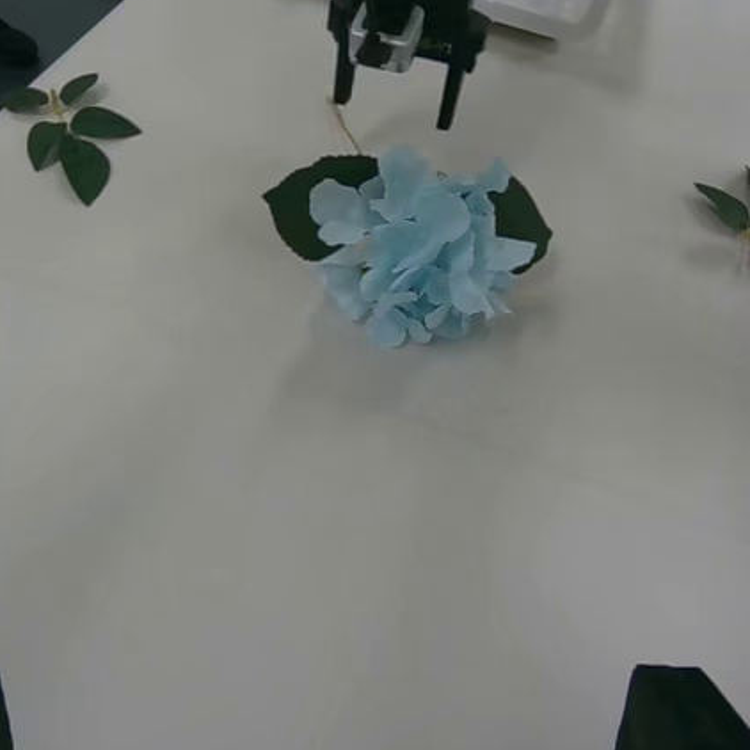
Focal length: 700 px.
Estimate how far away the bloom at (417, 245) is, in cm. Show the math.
Real size ≈ 12.2 cm
Edges: (324, 280), (494, 218)
Size in pixels = √((494 - 324)² + (280 - 218)²) = 181 px
Distance from the camera = focal length × real size / size in pixels = 700 × 12.2 / 181 = 47.2 cm
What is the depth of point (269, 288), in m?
0.516
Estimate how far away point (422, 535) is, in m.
0.416
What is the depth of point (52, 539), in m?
0.392
